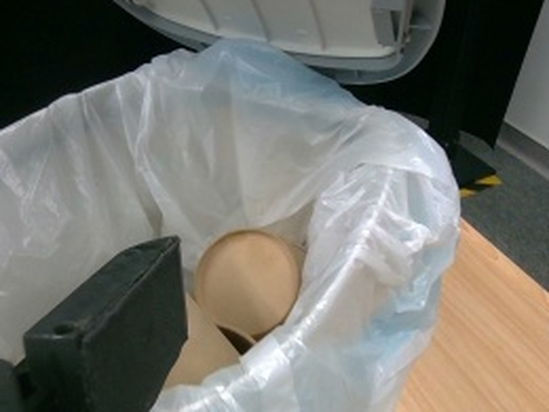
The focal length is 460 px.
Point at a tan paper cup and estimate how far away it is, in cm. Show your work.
Location: (250, 265)
Endpoints: (229, 326), (265, 233)
Apparent span = √((265 − 229)² + (326 − 233)²) = 100 px
Actual span ≈ 5.0 cm
Depth = focal length × actual span ÷ apparent span = 460 × 5.0 ÷ 100 = 23.0 cm
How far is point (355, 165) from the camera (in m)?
0.214
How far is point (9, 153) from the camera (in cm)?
22.1
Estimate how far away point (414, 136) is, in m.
0.207
